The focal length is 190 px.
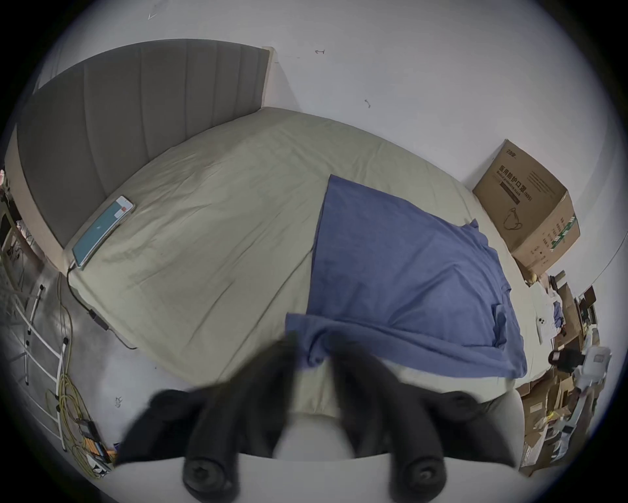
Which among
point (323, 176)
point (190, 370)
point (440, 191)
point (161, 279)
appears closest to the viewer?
point (190, 370)

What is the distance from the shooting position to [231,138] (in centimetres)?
47.4

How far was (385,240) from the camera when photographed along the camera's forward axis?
333 mm

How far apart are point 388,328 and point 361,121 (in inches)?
42.47

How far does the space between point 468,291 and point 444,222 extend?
0.723 feet

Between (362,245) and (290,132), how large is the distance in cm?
54.0

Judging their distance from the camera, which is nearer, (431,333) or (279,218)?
(431,333)

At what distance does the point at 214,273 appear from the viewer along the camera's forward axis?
0.217 meters

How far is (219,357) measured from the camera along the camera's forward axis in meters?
0.161

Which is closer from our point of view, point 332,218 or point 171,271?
point 171,271

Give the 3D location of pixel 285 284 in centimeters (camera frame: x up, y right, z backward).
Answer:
(-4.2, -3.7, -23.4)

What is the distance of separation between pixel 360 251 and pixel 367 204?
0.143 meters

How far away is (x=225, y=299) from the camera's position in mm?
201

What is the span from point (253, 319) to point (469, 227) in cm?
64.8

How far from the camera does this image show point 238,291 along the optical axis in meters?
0.212

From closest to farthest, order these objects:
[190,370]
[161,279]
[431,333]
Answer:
1. [190,370]
2. [161,279]
3. [431,333]

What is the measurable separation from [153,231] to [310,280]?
10.40 inches

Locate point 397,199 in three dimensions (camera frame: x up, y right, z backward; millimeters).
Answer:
(136, 213, -436)

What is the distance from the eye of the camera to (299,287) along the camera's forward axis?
0.237 m

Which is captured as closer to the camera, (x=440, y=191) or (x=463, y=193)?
(x=440, y=191)

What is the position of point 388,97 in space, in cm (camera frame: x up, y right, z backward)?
(83.9, 40.0, -72.4)

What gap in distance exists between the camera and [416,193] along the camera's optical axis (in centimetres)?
52.3

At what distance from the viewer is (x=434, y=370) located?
19.3 cm
